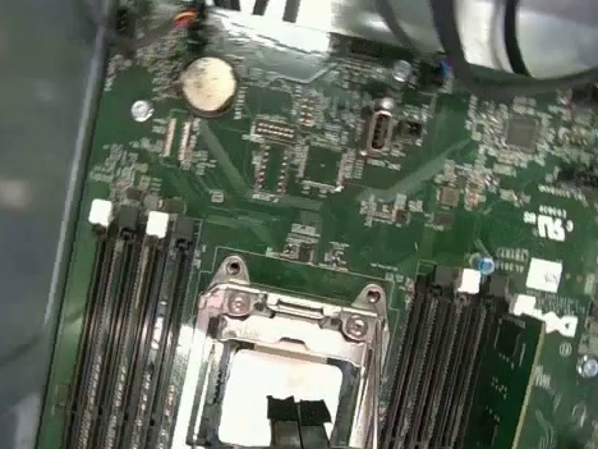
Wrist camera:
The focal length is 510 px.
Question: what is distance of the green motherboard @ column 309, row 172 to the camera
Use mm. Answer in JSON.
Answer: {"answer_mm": 201}

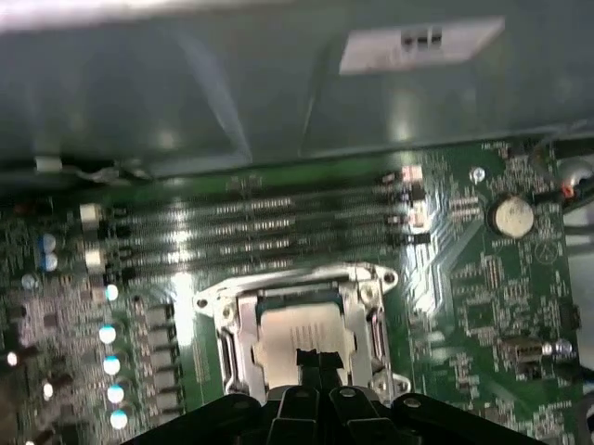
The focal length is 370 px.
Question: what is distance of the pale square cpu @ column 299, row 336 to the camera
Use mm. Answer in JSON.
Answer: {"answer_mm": 180}

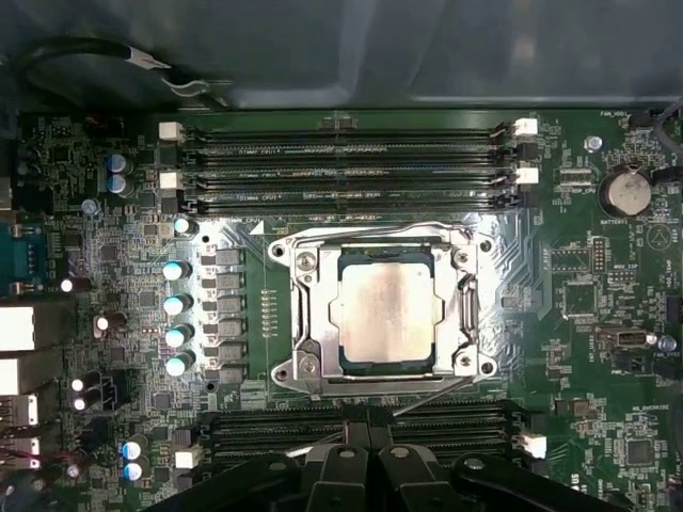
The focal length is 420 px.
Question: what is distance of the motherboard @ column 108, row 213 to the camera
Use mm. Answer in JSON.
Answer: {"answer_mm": 189}

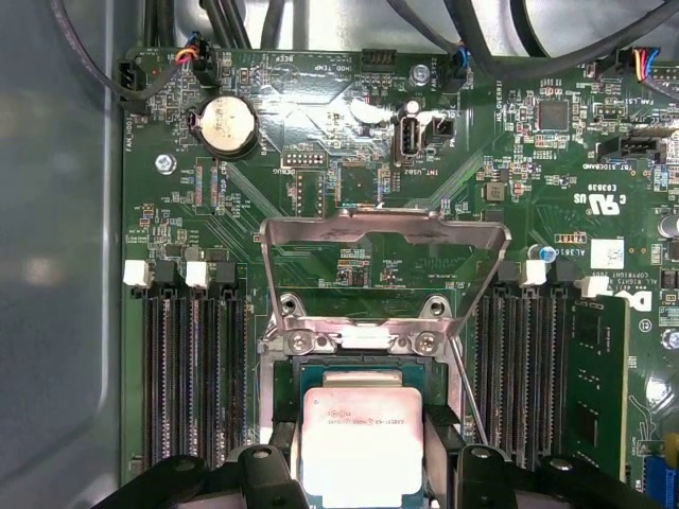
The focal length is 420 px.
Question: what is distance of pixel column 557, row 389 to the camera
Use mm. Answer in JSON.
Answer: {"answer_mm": 158}

